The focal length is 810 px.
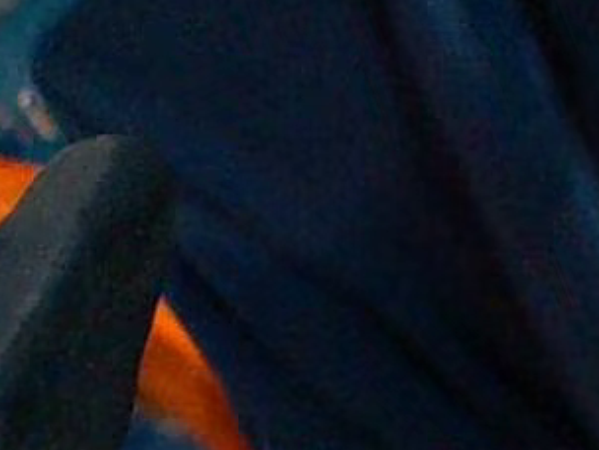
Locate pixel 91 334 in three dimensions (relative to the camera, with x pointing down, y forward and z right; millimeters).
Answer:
(10, 74, -19)

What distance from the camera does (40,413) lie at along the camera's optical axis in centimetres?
6.6

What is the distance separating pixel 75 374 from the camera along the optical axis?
0.235 feet

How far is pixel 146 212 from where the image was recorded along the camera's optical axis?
8.8 centimetres

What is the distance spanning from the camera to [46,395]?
66 mm

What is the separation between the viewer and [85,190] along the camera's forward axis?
8.1 cm

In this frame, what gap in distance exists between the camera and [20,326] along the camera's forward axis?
6.4cm

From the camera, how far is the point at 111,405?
3.27 inches

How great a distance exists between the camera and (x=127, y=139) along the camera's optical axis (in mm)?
95

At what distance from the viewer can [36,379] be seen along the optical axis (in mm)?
64
